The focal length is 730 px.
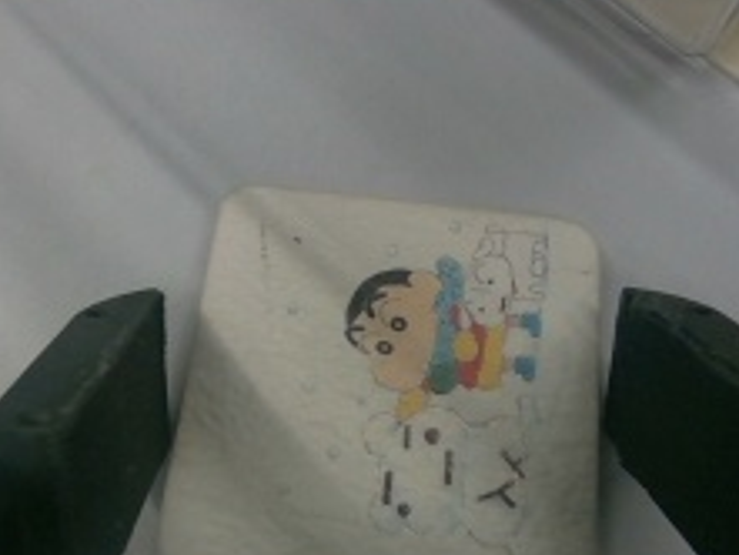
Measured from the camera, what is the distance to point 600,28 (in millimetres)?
130

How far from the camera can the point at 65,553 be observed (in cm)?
6.2

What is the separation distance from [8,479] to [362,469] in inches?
1.96

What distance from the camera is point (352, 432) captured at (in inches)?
3.97

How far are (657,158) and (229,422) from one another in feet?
0.26

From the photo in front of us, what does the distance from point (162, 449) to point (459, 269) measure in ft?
0.17

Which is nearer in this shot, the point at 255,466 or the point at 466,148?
the point at 255,466

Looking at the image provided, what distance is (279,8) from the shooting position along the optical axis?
130 millimetres

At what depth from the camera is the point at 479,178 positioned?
120mm

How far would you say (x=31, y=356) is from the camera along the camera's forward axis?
4.20 inches

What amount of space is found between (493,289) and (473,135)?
0.03 meters

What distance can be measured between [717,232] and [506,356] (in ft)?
0.14

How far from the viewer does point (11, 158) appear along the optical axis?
0.12m

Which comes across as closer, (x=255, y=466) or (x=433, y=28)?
(x=255, y=466)

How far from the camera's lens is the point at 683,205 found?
119 mm

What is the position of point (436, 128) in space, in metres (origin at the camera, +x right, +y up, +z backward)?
(0.011, 0.025, -0.122)

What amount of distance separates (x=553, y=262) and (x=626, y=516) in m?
0.04

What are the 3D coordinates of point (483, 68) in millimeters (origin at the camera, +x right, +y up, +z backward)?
(19, 36, -127)

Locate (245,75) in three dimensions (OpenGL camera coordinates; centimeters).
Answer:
(-2.1, 3.5, -12.5)

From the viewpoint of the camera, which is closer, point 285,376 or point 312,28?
point 285,376

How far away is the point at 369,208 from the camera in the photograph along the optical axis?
0.11 meters
